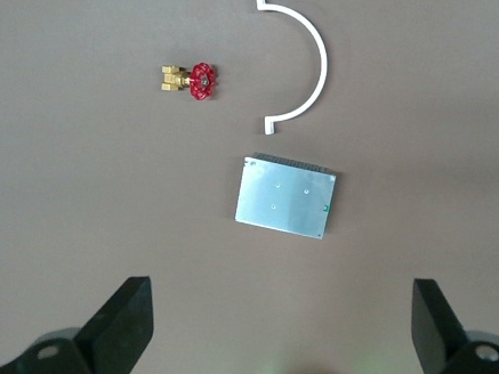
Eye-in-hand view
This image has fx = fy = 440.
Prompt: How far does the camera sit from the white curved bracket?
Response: The white curved bracket sits about 59.6cm away.

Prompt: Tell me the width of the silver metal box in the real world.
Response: 13.0cm wide.

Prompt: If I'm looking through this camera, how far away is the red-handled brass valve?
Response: That's 62.2cm.

